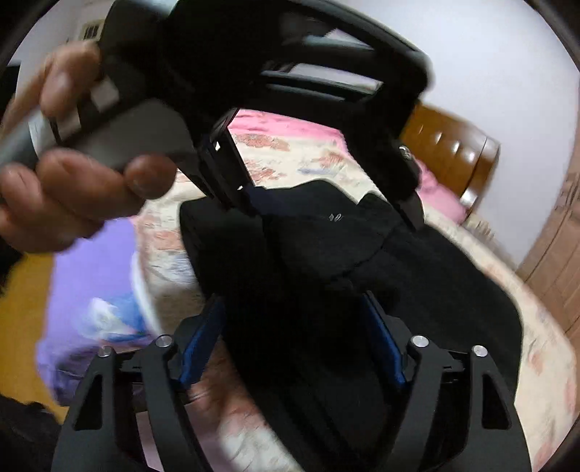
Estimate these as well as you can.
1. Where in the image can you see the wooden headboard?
(453,145)
